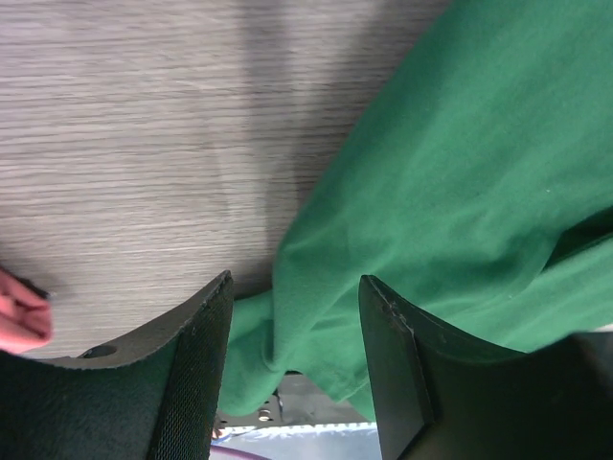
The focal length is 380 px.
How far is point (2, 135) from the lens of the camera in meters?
0.14

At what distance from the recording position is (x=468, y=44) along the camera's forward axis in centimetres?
10.3

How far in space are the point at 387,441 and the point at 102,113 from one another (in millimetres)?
140

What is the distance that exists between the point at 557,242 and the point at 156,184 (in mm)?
181

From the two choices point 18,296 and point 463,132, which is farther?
point 18,296

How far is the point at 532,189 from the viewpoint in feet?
0.51

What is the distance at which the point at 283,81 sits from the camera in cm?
12.6

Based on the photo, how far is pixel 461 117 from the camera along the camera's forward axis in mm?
123

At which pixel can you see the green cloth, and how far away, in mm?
[460, 172], 144 mm

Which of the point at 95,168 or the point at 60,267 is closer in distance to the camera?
the point at 95,168

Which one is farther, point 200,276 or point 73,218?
point 200,276

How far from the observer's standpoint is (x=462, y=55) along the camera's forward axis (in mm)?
105

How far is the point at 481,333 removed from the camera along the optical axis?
22.3cm

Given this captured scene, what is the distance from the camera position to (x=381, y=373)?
0.354ft

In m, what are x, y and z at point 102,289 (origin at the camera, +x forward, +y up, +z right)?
(0.203, -0.031, -0.111)

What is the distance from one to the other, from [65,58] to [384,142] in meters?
0.11

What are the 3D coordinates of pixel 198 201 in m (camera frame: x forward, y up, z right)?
(0.161, 0.013, -0.047)

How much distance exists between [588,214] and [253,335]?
0.17m
